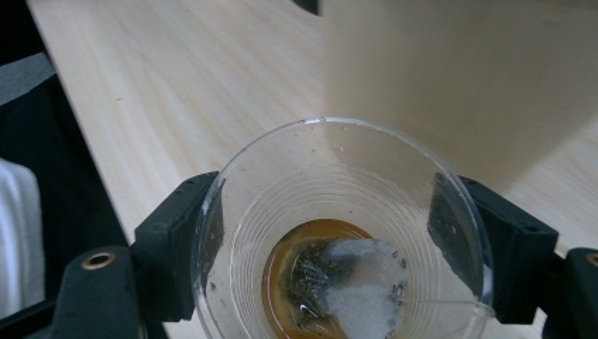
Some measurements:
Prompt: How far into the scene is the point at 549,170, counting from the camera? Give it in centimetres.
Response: It's about 18.8 centimetres away.

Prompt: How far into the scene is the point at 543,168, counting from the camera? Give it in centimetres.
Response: It's about 18.8 centimetres away.

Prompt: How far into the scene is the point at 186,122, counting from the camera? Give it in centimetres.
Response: It's about 22.8 centimetres away.

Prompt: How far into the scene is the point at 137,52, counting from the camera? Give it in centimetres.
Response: It's about 27.9 centimetres away.

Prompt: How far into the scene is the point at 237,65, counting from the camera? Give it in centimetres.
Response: It's about 26.1 centimetres away.

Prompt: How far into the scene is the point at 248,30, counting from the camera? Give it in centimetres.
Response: It's about 28.8 centimetres away.

